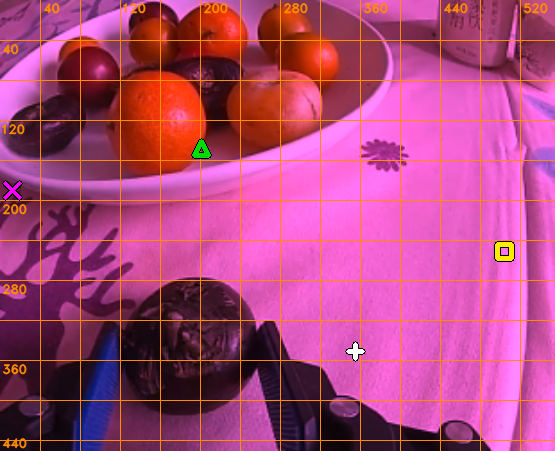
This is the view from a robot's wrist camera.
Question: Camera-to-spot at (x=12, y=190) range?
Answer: 18.6 cm

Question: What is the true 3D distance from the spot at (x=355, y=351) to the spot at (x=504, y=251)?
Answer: 8.5 cm

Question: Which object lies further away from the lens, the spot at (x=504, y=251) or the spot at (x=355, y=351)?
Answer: the spot at (x=504, y=251)

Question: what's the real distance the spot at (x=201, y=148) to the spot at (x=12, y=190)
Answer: 11.2 cm

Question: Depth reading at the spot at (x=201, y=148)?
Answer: 18.6 cm

